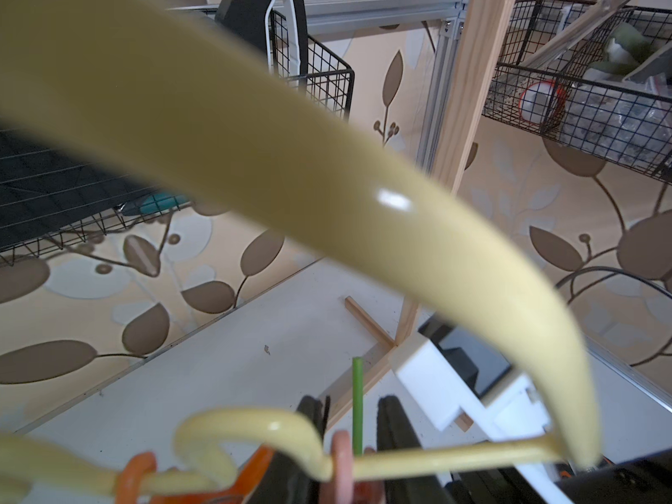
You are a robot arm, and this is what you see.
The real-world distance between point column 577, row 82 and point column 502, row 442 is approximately 36.3cm.
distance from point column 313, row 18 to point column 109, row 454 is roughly 61.4cm
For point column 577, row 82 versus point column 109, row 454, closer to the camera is point column 577, row 82.
